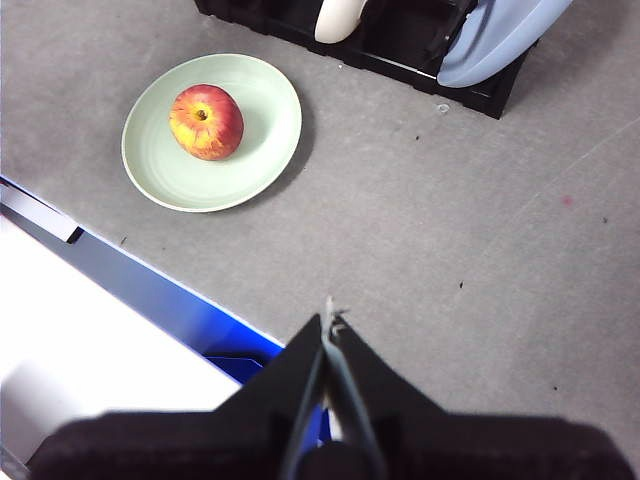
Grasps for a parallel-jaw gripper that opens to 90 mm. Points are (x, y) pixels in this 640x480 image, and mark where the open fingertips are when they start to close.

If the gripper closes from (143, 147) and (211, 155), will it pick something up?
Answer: No

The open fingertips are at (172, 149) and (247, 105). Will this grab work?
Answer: Yes

